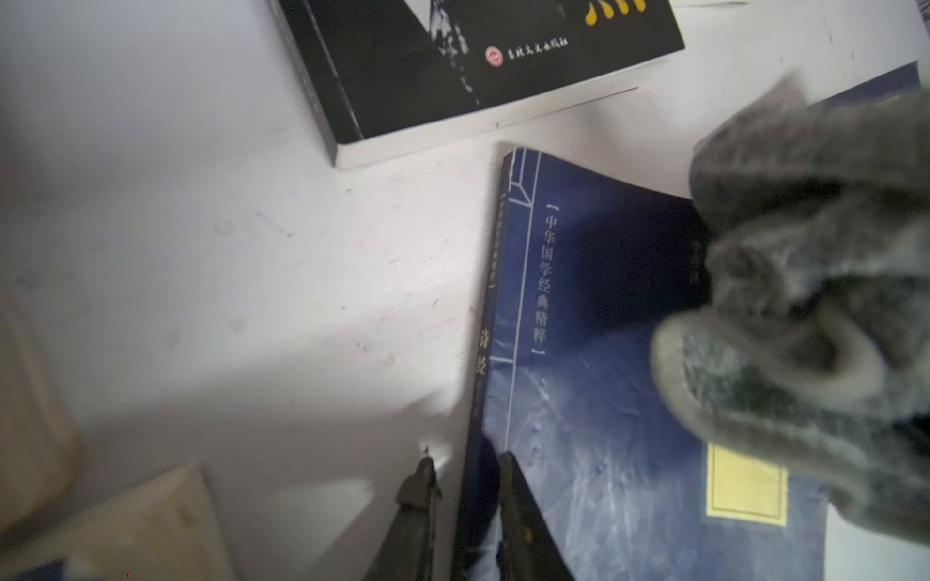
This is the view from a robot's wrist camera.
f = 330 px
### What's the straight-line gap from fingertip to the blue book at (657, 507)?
0.069 m from the fingertips.

